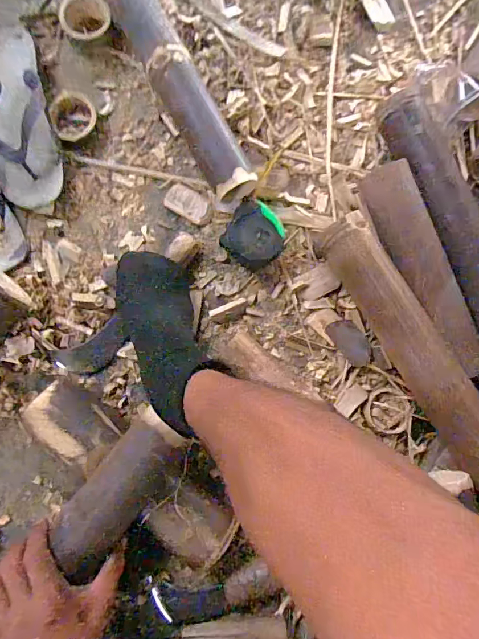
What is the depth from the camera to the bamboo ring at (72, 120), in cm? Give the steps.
Edge pixels: (72, 91), (72, 143)
Physical size across the line of sight ≈ 7.0 cm
Size in pixels = 143 − 91 = 52 px
Focal length ≈ 410 px
Distance = focal length × physical size / size in pixels = 410 × 7.0 / 52 = 55.2 cm
